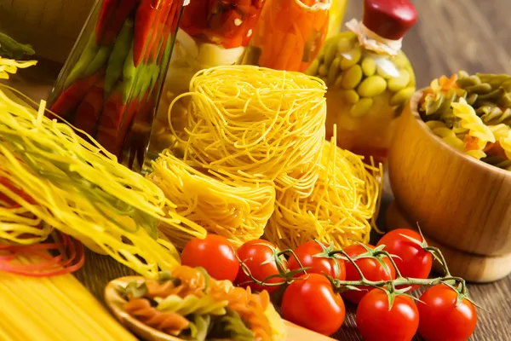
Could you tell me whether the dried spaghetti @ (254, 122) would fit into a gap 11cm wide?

yes

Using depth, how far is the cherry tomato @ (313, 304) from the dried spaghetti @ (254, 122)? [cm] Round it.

9cm

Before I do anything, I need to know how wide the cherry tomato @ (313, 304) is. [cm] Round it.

3cm

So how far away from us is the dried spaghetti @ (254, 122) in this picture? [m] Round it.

0.52m

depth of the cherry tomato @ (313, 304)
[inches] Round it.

19in

